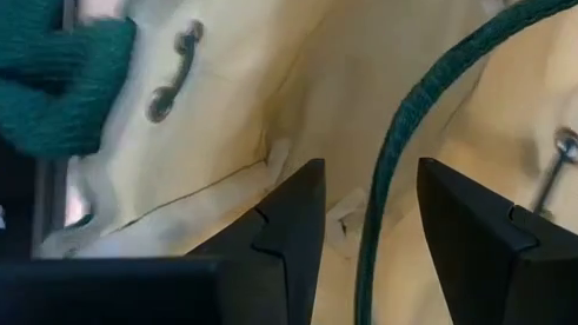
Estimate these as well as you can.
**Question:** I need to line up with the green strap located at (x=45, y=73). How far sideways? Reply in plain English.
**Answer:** The arm's lateral step to align the jaws with the green strap located at (x=45, y=73) is 6.5 in left.

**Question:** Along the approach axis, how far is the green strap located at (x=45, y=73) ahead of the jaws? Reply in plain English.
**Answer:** To be level with the green strap located at (x=45, y=73), the gripper must still advance 3.7 in.

